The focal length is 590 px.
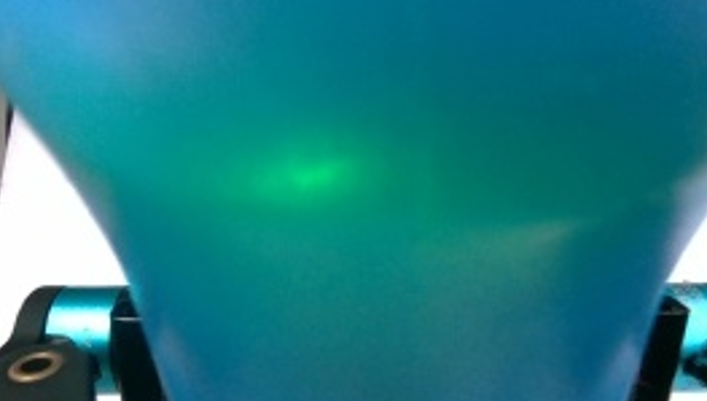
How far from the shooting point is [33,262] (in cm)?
22.7

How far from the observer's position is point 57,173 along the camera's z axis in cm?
27.2

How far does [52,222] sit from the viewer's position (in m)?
0.24

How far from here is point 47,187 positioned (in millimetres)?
263
